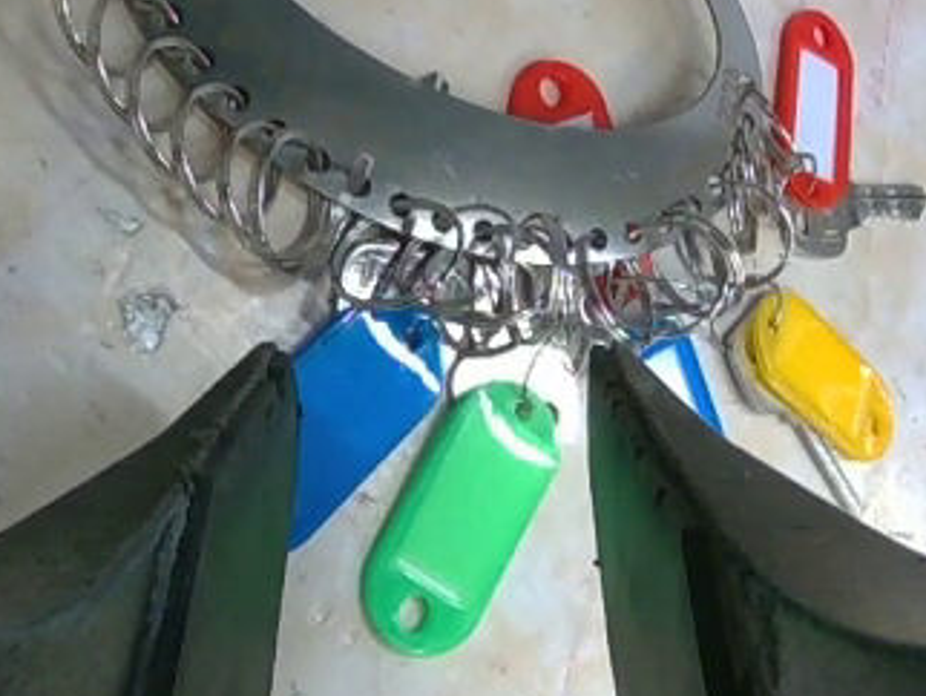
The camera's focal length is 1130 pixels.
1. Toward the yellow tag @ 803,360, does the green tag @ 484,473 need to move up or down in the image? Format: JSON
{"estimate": "up"}
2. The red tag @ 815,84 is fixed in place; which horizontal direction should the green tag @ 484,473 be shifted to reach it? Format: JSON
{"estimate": "right"}
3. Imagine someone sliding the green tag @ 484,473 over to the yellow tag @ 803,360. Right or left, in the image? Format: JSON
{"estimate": "right"}
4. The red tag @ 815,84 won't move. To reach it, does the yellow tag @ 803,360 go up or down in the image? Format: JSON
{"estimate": "up"}
